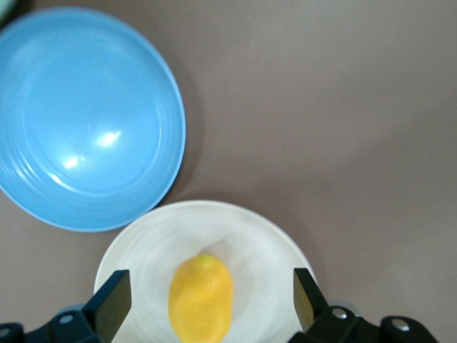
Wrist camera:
Would the fingertips go beyond being level with the beige-pink plate at 264,236 if the gripper moved 0.2 metres the way it points? Yes.
Sideways direction to move the gripper toward the beige-pink plate at 264,236? right
Express, in the camera's frame, the shift needed to bring the beige-pink plate at 264,236 to the location of the lemon at 201,296: left/right, up/down, forward/back. (Unit: m) A rough figure will do. Count right and up and forward as positive. (-0.06, -0.05, -0.03)
